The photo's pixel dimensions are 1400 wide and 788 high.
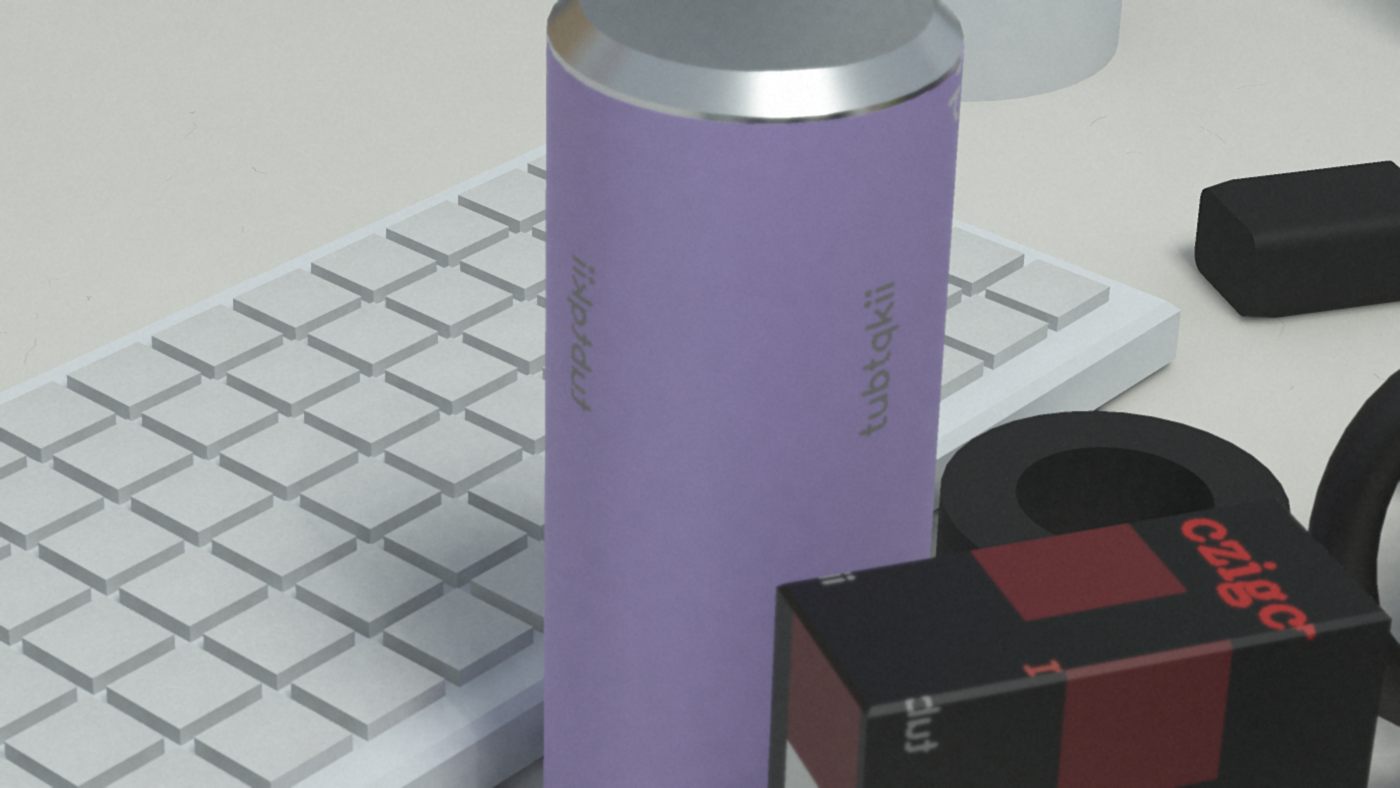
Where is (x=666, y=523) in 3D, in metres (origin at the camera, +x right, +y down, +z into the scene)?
(-0.004, 0.017, 0.449)

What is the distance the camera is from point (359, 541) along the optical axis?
0.551m

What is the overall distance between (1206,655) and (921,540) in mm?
72

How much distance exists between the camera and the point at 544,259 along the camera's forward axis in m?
0.631

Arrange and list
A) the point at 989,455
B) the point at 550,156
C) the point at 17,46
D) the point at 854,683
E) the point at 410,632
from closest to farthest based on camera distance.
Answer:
1. the point at 854,683
2. the point at 550,156
3. the point at 410,632
4. the point at 989,455
5. the point at 17,46

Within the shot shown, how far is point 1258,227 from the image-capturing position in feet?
2.117

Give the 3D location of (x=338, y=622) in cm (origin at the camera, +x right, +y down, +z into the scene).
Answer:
(-5.5, 3.4, 52.5)

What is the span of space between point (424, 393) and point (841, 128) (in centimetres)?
18.2

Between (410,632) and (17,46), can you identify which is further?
(17,46)

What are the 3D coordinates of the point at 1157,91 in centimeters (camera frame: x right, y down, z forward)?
(9.8, -6.5, 74.3)

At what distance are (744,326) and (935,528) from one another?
16.0 cm

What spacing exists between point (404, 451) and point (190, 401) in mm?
40

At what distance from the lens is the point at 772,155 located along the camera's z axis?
42.1 cm

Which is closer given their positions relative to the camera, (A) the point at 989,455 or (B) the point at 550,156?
(B) the point at 550,156

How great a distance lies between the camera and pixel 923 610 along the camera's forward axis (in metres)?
0.406

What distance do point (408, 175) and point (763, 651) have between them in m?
0.263

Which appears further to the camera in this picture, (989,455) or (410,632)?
(989,455)

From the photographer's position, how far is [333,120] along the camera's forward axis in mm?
720

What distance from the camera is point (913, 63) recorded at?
428 millimetres

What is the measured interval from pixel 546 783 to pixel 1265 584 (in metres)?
0.124

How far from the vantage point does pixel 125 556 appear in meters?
0.540

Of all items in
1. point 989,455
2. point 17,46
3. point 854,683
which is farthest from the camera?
point 17,46

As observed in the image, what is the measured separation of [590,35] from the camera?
430 mm
